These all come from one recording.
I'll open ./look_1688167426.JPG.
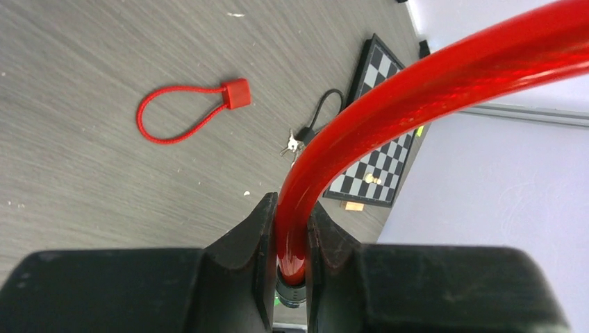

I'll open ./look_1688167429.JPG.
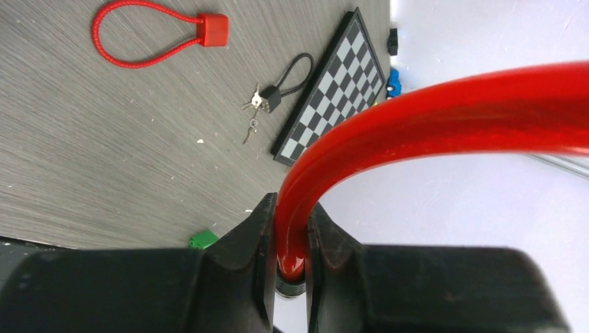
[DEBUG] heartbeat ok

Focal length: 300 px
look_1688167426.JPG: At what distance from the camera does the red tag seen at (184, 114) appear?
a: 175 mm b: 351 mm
b: 351 mm
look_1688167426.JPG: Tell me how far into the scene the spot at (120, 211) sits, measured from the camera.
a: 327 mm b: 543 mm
a: 327 mm
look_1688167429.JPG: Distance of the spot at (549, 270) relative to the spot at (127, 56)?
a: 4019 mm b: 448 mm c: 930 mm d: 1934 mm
c: 930 mm
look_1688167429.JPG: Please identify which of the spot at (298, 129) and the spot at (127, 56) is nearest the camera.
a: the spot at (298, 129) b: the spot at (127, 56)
b: the spot at (127, 56)
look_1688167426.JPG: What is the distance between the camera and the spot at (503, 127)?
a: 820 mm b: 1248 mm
a: 820 mm
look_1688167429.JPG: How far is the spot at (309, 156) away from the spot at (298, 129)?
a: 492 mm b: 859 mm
a: 492 mm
